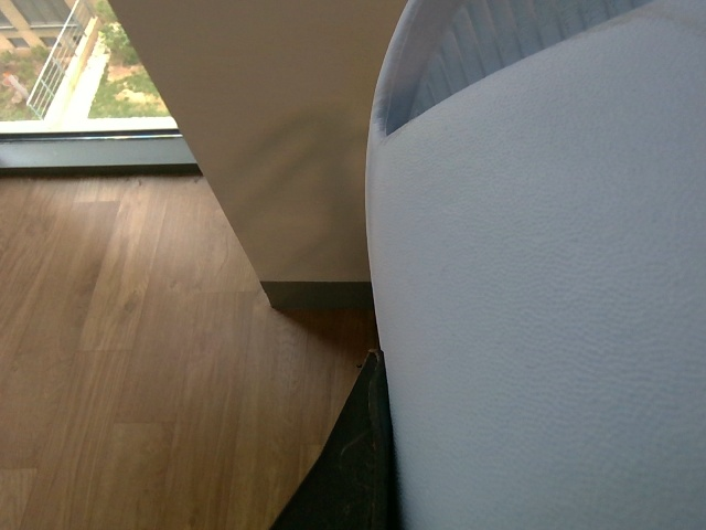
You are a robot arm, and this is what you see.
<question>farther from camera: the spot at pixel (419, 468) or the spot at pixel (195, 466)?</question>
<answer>The spot at pixel (195, 466).</answer>
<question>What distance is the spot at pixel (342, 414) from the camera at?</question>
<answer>Roughly 0.074m.</answer>
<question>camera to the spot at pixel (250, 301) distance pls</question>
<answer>Roughly 0.798m.</answer>
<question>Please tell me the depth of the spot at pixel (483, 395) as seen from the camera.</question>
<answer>Roughly 0.063m.</answer>
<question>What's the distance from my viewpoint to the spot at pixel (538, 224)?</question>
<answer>Roughly 0.061m.</answer>
